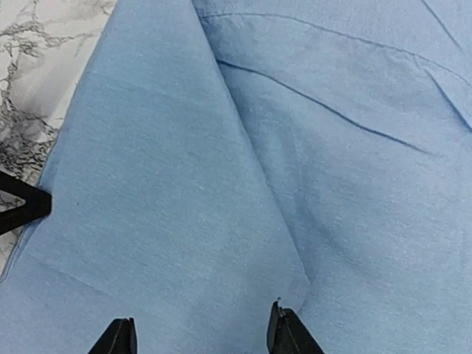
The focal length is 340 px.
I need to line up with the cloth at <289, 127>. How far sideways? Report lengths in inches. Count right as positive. 2.3
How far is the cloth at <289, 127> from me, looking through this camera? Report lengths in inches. 7.6
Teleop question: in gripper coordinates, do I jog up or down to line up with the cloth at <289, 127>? up
